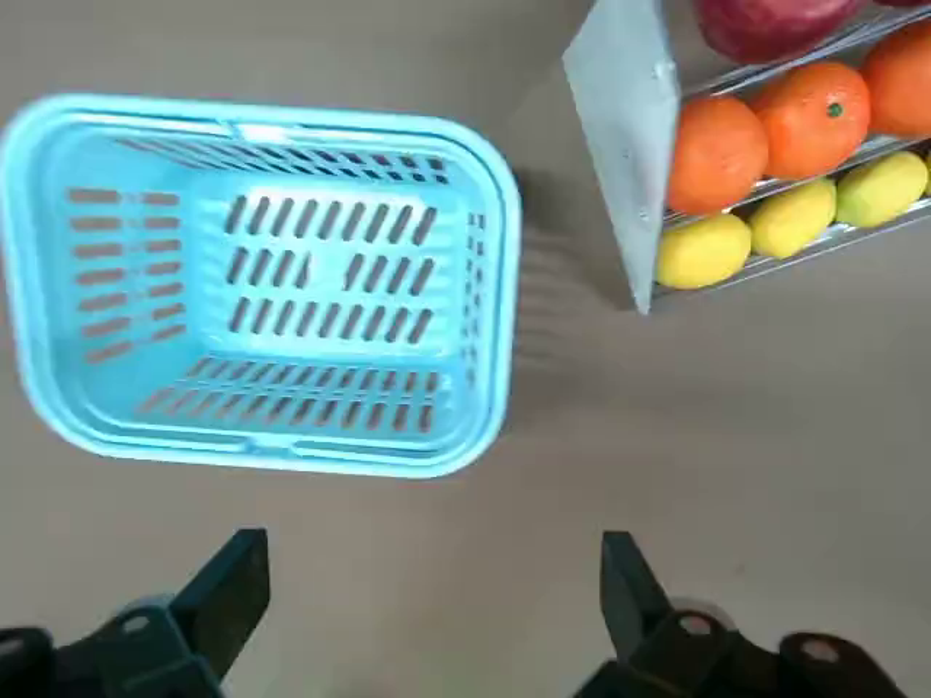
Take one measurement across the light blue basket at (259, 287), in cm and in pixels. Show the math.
True size ≈ 23.1 cm
Edge pixels: (243, 465), (267, 108)
Apparent size = √((267 - 243)² + (465 - 108)²) = 358 px
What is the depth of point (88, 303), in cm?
40.4
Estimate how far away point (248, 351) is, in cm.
54.7
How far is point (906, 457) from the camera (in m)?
0.571
